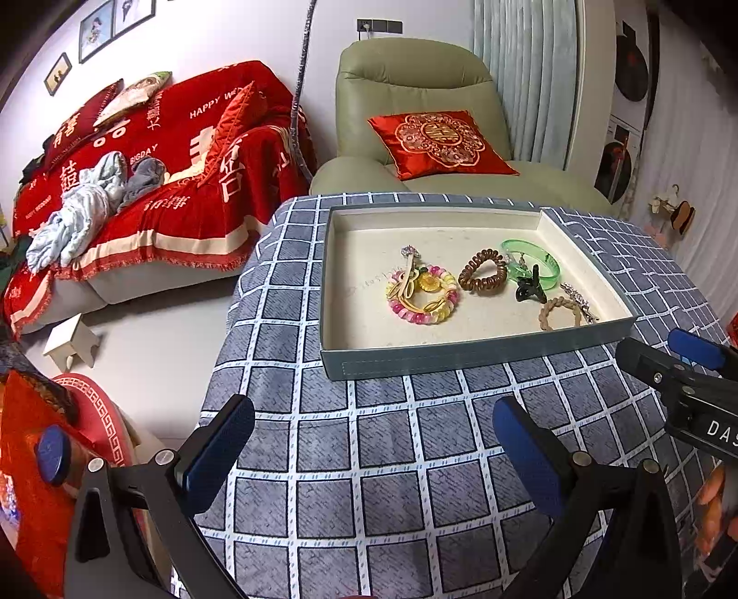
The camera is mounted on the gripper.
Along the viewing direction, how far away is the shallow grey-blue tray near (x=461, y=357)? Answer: 18.4 cm
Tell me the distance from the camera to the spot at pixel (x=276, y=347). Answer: 21.3 cm
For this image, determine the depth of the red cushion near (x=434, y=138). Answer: 78.4 cm
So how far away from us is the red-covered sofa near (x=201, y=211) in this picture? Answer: 72.2 cm
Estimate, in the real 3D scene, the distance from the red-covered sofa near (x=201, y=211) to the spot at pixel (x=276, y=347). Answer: 76.1 cm
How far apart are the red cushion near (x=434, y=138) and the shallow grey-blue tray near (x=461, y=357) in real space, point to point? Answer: 86.1 cm
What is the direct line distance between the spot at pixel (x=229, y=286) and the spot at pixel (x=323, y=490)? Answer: 115.8 cm
